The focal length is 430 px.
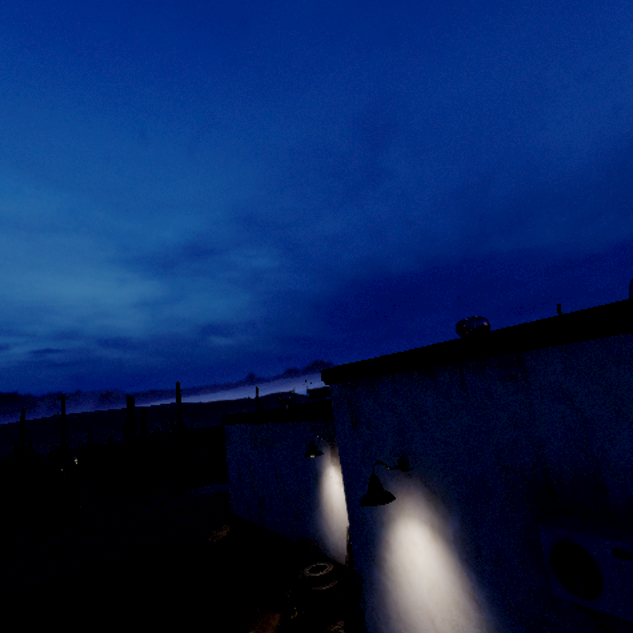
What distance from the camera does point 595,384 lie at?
3.54 metres

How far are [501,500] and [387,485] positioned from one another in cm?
196

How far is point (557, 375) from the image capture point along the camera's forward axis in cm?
382

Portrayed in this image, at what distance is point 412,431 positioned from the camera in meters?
5.60

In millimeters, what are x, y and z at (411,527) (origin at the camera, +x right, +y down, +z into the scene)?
(1268, 2738, 5718)

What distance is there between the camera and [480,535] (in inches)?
186

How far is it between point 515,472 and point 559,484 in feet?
1.52

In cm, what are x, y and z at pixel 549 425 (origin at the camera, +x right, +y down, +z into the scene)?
(221, 103, 393)

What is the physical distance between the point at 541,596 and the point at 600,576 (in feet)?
3.74

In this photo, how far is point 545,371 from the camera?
392cm

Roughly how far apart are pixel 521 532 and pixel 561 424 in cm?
125

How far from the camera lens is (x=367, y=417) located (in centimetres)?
646

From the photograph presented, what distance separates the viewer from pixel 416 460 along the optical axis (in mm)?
5564

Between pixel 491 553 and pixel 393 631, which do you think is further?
pixel 393 631

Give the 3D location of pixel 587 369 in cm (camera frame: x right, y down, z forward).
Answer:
(238, 47, 359)

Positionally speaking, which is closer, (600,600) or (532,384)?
(600,600)

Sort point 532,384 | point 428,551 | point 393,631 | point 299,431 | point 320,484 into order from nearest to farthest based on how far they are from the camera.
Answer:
1. point 532,384
2. point 428,551
3. point 393,631
4. point 320,484
5. point 299,431

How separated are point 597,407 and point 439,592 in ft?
10.6

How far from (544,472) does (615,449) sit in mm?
748

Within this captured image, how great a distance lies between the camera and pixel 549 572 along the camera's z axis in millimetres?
3589

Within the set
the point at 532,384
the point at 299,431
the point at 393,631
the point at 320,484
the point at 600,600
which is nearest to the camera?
the point at 600,600

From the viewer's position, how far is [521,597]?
14.2 feet

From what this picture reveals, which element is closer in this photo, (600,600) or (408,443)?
(600,600)
